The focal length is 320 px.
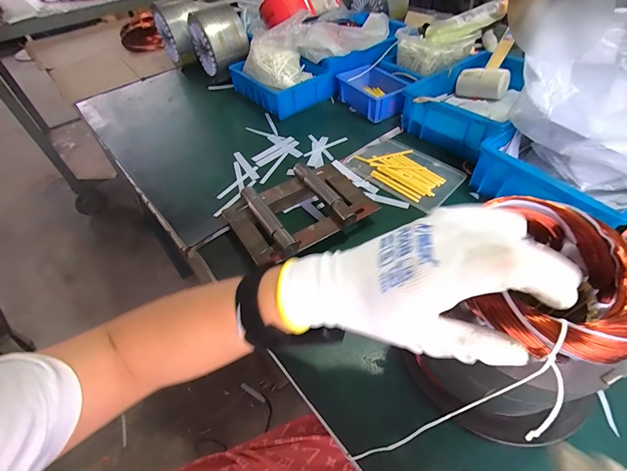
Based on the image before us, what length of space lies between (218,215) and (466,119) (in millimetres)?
432

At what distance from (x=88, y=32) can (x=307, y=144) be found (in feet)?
3.713

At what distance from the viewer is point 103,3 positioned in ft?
4.215

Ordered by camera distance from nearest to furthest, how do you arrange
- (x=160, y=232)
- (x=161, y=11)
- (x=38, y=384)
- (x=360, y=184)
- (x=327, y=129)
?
(x=38, y=384) < (x=360, y=184) < (x=327, y=129) < (x=161, y=11) < (x=160, y=232)

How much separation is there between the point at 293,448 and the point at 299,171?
0.394 meters

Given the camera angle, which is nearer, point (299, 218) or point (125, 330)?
point (125, 330)

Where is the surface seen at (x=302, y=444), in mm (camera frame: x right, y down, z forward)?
(-15, 283, 434)

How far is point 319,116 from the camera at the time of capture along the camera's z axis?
0.698 m

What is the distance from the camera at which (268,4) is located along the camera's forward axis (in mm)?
785

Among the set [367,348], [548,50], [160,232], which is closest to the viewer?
[367,348]

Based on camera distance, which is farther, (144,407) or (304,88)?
(144,407)

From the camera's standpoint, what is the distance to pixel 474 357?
0.192 meters

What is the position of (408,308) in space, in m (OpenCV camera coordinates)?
(0.057, 0.044, 0.194)

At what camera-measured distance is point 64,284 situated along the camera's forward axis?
164.8 centimetres

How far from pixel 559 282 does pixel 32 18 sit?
1690 mm

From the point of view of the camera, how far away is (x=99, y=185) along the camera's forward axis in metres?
1.573

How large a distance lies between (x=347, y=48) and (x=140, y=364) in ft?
2.206

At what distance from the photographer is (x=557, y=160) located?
1.487ft

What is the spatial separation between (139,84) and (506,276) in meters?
1.002

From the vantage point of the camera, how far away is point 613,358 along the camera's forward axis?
7.69 inches

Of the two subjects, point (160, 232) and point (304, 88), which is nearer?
point (304, 88)

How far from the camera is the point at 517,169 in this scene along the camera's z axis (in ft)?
1.495

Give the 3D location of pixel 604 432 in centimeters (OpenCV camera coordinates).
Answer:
(28.1, 19.0, 30.9)
